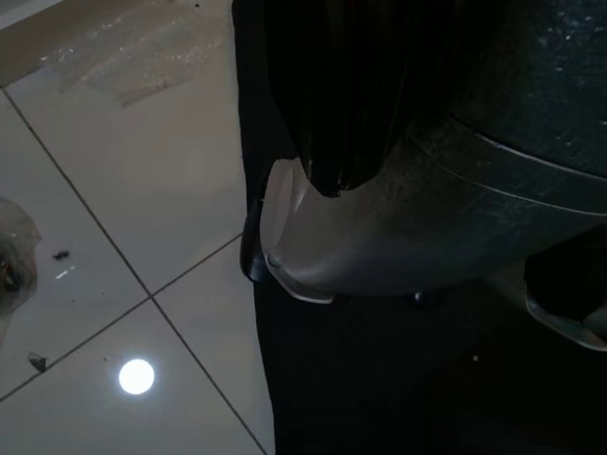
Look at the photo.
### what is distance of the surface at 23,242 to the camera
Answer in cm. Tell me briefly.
Around 51.3 centimeters.

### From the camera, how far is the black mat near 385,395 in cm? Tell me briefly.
Depth: 55.4 centimeters.

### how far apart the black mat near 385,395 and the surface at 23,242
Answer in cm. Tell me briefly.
~51.7 centimeters

